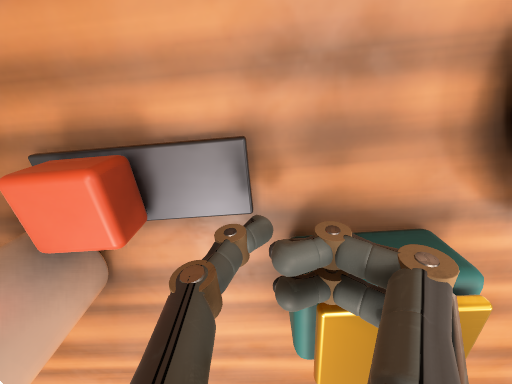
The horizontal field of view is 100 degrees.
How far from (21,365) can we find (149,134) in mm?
130

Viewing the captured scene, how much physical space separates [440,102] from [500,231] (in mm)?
109

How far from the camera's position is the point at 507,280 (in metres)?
0.17

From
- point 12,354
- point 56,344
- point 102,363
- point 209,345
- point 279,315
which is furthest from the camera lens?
point 102,363

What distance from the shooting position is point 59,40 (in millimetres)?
108

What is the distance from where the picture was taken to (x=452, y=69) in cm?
11.1

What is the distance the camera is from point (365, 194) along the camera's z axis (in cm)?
14.1

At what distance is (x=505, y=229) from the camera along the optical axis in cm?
15.0

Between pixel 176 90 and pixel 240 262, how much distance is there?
0.314 ft

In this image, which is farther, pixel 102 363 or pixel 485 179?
pixel 102 363

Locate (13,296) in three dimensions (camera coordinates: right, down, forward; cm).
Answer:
(-12.4, 5.3, 11.0)

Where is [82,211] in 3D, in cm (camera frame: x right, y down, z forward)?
(-8.2, 0.9, 10.2)

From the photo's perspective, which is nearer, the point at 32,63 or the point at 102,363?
the point at 32,63

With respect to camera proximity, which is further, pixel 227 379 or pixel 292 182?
pixel 227 379

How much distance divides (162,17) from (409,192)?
0.561 feet

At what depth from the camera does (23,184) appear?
96 millimetres

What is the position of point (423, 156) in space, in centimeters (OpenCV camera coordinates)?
(10.1, -2.1, 13.0)

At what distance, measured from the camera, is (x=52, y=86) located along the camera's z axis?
0.12 m

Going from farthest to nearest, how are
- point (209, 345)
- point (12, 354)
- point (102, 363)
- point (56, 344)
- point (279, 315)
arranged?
point (102, 363)
point (279, 315)
point (56, 344)
point (12, 354)
point (209, 345)

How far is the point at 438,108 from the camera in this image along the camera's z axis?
0.388 ft

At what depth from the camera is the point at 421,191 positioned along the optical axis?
13.9 cm

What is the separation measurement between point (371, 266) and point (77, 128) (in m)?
0.16

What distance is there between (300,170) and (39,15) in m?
0.15
